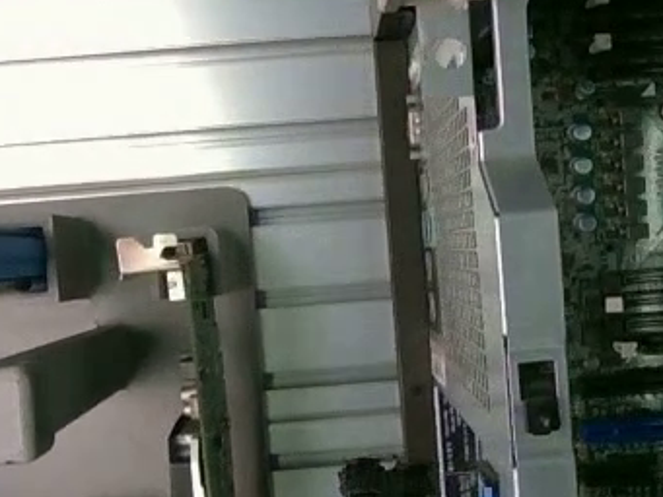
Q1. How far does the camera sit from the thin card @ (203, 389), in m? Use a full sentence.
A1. The camera sees the thin card @ (203, 389) at a depth of 0.289 meters.

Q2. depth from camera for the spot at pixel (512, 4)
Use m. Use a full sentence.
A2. The estimated depth of the spot at pixel (512, 4) from the camera is 0.215 meters.

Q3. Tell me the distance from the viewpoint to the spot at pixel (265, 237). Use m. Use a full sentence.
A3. The depth of the spot at pixel (265, 237) is 0.368 meters.

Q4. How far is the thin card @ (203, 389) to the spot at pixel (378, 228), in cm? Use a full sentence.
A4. distance from the thin card @ (203, 389) to the spot at pixel (378, 228) is roughly 12.2 centimeters

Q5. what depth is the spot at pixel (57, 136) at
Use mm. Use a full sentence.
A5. From where the picture was taken, the spot at pixel (57, 136) is about 369 millimeters away.

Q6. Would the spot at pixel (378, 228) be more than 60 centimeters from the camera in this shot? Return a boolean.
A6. false

